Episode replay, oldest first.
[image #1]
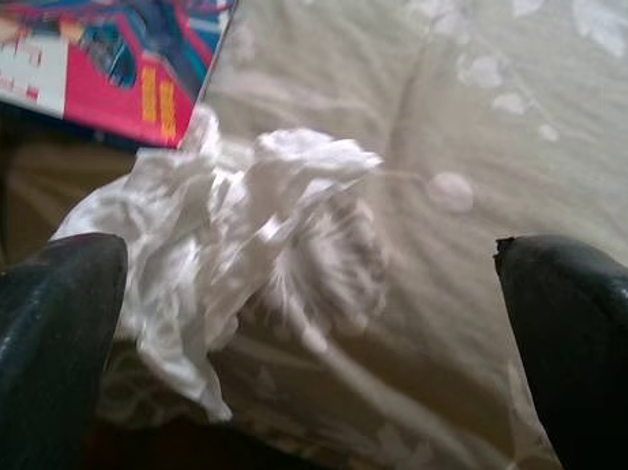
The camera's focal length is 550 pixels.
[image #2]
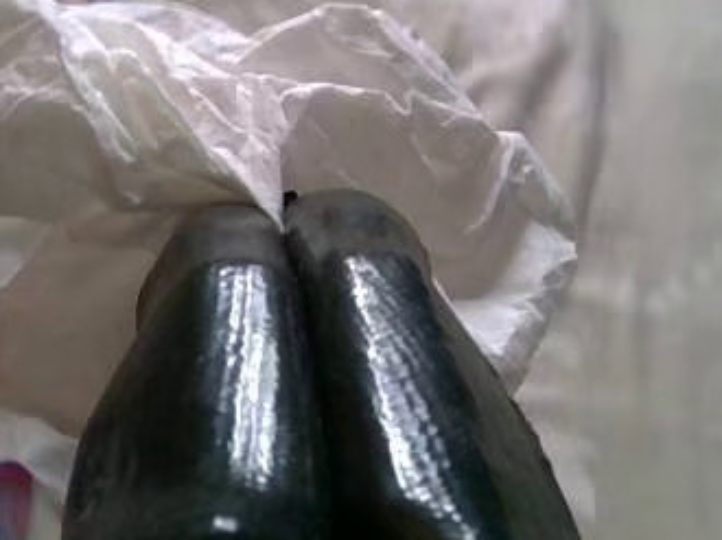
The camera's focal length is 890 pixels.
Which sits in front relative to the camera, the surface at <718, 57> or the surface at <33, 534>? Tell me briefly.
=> The surface at <33, 534>, I think.
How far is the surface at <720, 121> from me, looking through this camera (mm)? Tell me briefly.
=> Estimated at 499 millimetres.
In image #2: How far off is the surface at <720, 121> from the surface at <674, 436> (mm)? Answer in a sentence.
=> I get 206 millimetres.
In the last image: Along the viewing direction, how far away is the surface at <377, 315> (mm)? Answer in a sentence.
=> The surface at <377, 315> sits about 65 millimetres away.
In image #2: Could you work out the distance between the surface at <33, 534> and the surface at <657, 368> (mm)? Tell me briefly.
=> ~263 millimetres
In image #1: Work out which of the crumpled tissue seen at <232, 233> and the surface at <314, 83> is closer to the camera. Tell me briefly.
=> Going with the crumpled tissue seen at <232, 233>.
